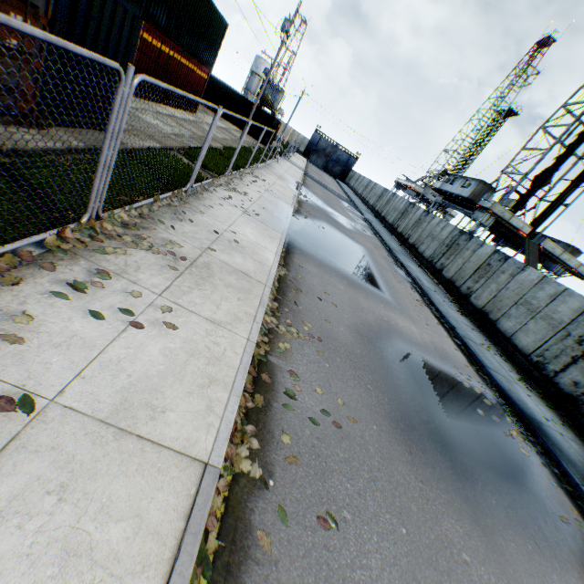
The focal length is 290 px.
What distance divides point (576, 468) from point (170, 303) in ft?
31.2

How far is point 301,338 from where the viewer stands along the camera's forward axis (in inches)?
210

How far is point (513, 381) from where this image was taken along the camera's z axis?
9.76 meters

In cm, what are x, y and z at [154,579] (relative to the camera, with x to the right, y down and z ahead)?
(-86, 180, 183)

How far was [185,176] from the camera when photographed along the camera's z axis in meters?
8.55

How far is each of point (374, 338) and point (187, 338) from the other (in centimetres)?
485

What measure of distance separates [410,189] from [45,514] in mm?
61769

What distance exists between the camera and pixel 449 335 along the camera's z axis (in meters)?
11.0

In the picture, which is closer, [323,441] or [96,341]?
[96,341]

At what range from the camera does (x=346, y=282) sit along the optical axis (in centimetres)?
945

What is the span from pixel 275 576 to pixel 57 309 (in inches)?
123

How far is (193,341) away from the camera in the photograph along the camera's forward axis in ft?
11.8

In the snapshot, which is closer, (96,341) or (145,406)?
(145,406)

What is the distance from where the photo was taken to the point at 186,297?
4203mm

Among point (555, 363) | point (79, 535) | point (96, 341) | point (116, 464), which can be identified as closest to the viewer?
point (79, 535)

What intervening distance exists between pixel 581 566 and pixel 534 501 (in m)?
0.86

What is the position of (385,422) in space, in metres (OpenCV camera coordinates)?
(1.50, 2.10, 4.67)

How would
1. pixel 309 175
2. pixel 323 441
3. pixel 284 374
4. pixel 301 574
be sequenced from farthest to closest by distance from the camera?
pixel 309 175, pixel 284 374, pixel 323 441, pixel 301 574

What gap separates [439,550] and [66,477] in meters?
3.87

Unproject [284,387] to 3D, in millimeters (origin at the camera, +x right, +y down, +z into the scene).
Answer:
(-109, 1339, 4102)

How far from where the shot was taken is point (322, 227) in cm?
1450

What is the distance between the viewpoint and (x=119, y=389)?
2.66m

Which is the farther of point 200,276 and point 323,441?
point 200,276
